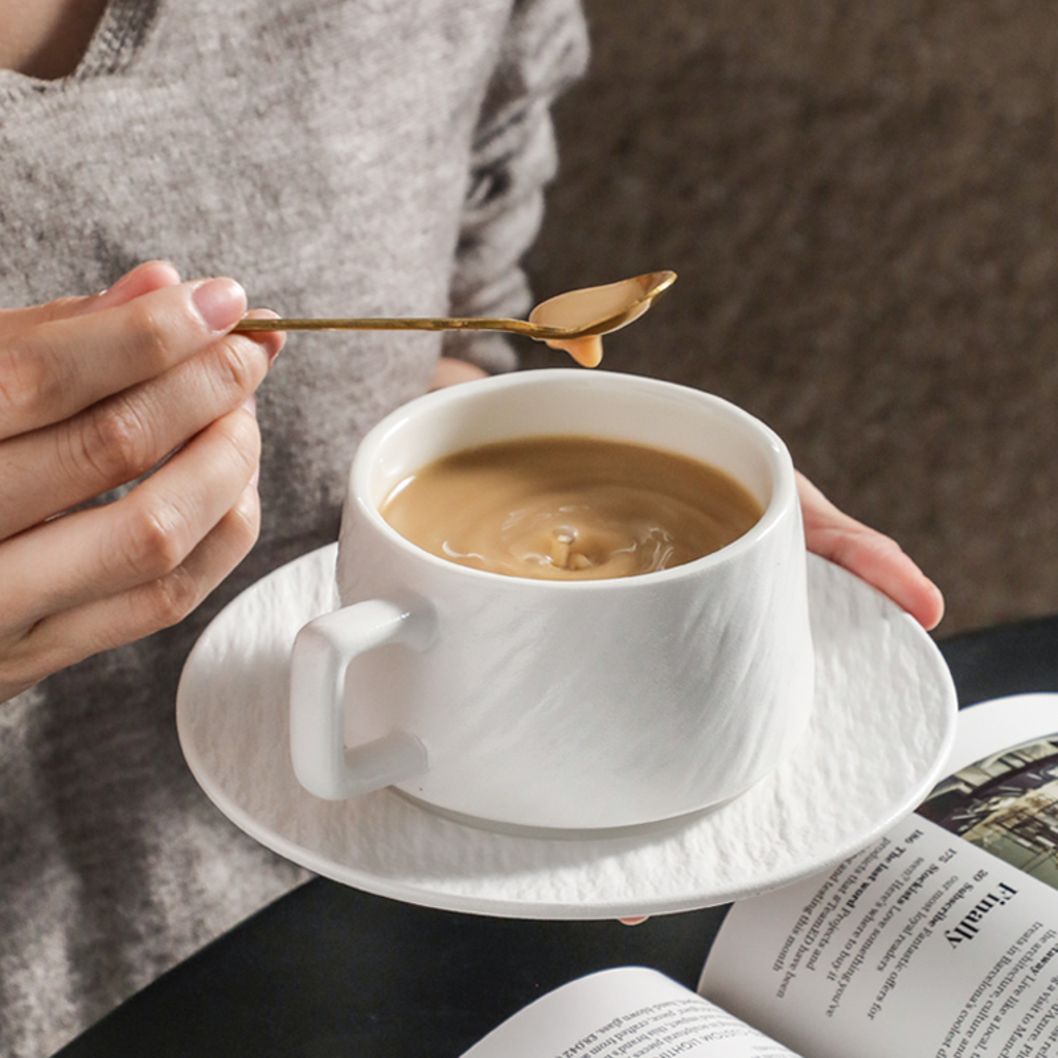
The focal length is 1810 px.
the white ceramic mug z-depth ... 33.9 cm
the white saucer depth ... 34.8 cm
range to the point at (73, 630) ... 38.0 cm
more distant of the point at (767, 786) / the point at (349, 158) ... The point at (349, 158)
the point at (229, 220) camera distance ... 49.4 cm
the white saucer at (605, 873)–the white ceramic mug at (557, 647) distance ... 4.6 cm
